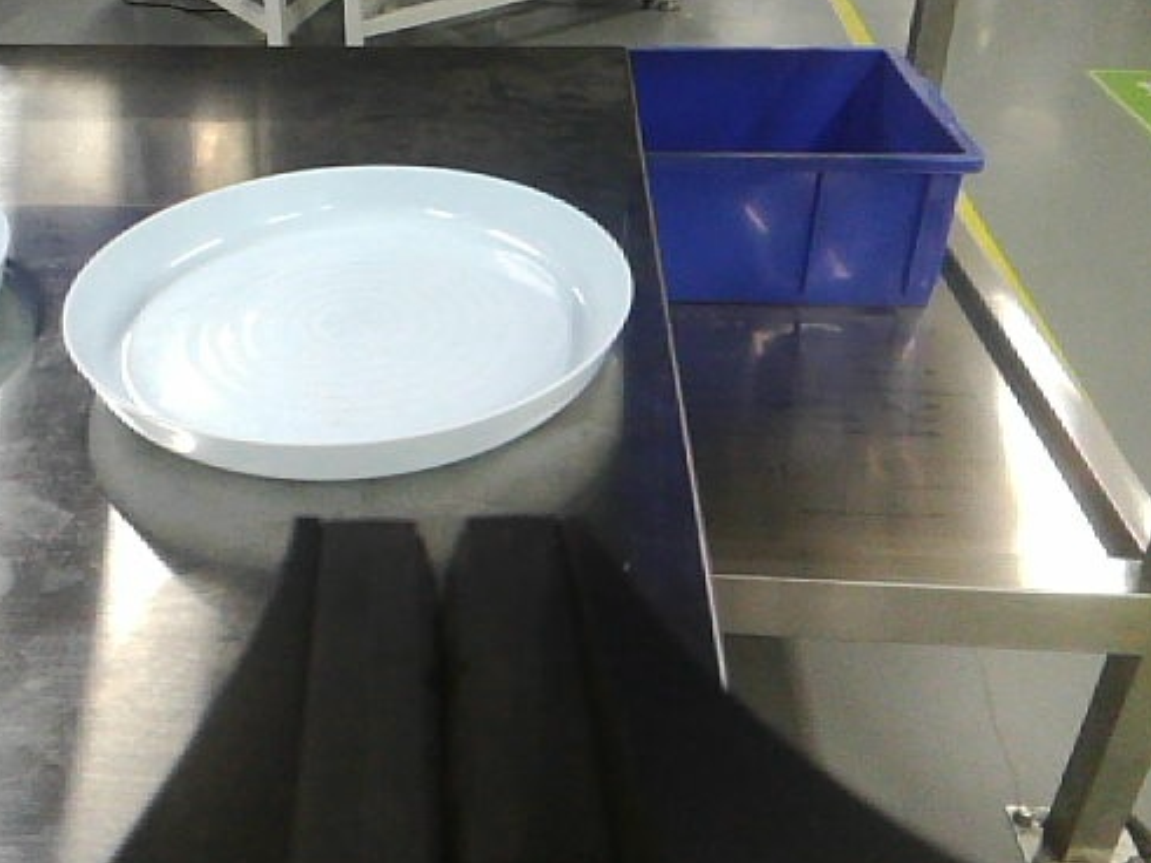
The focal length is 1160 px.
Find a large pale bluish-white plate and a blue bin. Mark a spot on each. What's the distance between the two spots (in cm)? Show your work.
Large pale bluish-white plate: pixel (336, 322), depth ≈ 40.1 cm
Blue bin: pixel (805, 170), depth ≈ 111.0 cm
Difference across the image ≈ 40.6 cm
Depth difference = 111.0 - 40.1 = 70.9 cm
Distance = sqrt(difference across the image^2 + depth difference^2) = sqrt(40.6^2 + 70.9^2) = 81.7 cm
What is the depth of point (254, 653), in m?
0.092
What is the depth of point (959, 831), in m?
1.073
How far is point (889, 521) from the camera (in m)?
0.905
